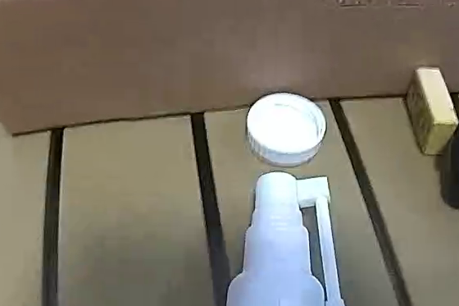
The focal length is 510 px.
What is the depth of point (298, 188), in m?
0.17
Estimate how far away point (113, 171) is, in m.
0.18
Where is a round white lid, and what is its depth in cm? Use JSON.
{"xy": [285, 127], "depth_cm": 18.7}
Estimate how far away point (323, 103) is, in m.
0.21
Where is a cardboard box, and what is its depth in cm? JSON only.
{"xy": [140, 38], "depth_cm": 16.1}
